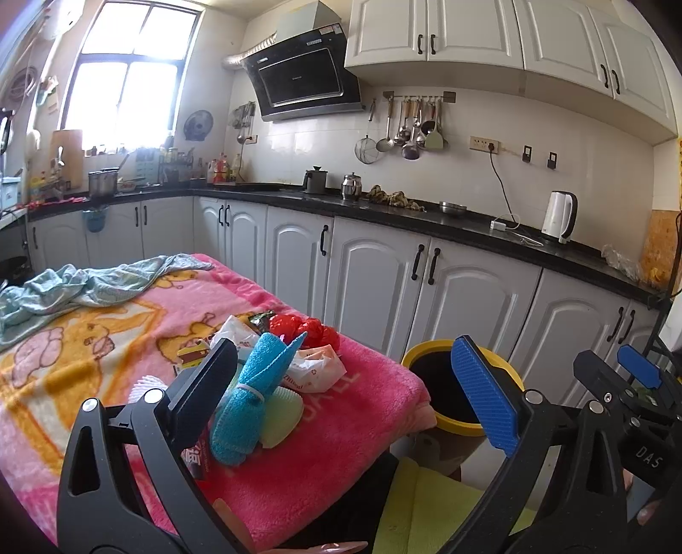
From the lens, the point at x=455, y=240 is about 78.6 centimeters away.
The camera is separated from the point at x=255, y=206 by 128.8 centimeters.
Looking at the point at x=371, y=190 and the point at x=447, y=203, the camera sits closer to the point at x=447, y=203.
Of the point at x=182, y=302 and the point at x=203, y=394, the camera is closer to the point at x=203, y=394.
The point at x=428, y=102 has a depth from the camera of 118.7 centimeters.
